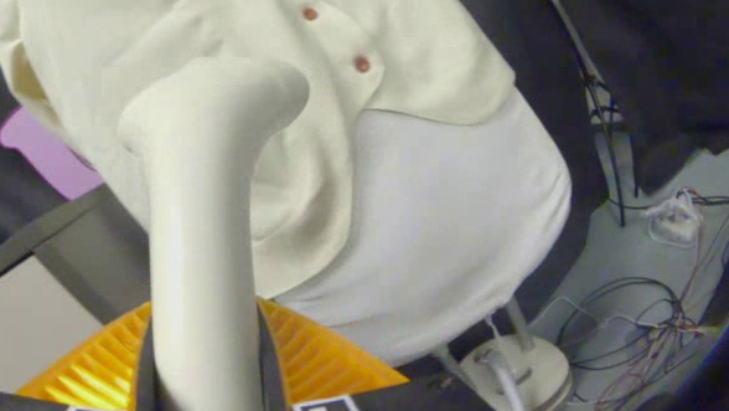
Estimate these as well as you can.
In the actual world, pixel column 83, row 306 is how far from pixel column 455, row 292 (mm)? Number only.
353

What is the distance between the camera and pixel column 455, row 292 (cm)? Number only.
43.1

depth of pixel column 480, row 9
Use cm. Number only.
76.4

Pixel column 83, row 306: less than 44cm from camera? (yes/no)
Yes.

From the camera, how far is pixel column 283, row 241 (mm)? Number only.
369

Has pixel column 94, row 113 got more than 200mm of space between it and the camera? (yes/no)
Yes.

